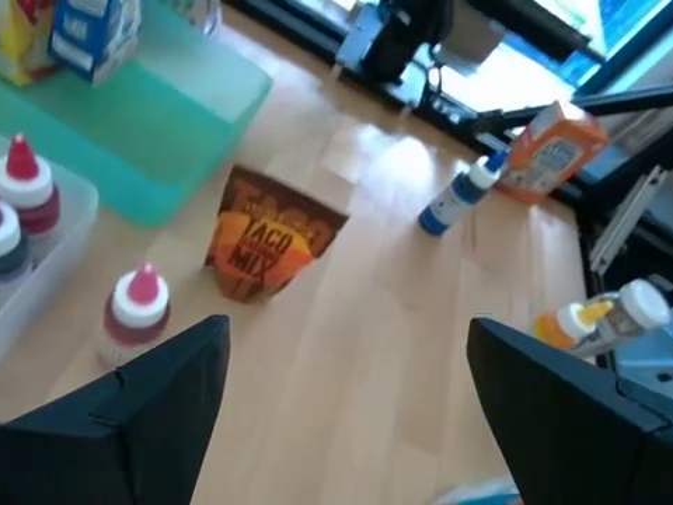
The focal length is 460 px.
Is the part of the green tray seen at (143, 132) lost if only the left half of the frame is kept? no
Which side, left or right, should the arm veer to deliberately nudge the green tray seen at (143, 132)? left
